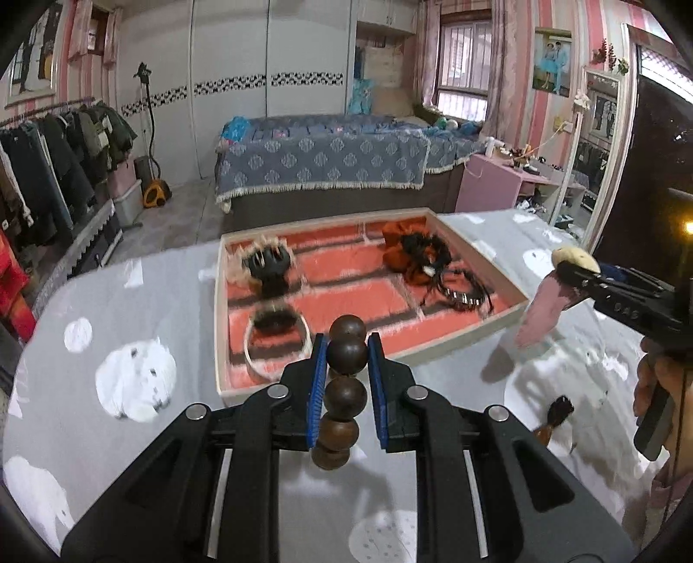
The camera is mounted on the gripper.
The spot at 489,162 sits 154 centimetres from the camera.
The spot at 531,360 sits 23 centimetres from the camera.
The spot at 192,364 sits 22 centimetres from the camera.
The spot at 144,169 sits 214 centimetres from the camera.
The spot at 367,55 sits 265 centimetres from the camera.
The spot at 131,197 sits 197 centimetres from the camera.
